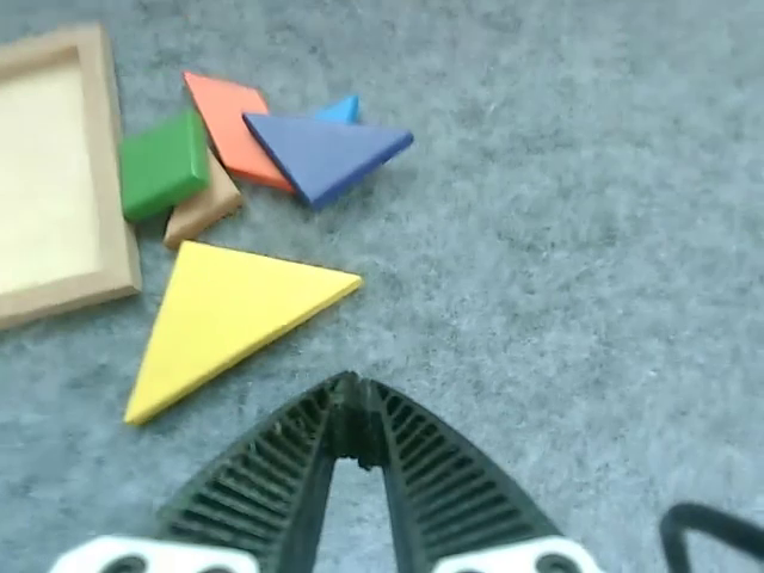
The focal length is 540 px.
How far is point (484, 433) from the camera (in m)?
0.190
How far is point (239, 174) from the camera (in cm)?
21.4
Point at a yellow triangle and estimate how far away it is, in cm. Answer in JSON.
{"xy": [222, 309], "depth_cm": 19.2}
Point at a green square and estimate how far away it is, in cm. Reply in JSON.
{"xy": [161, 161], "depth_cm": 20.2}
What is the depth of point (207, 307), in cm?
19.3
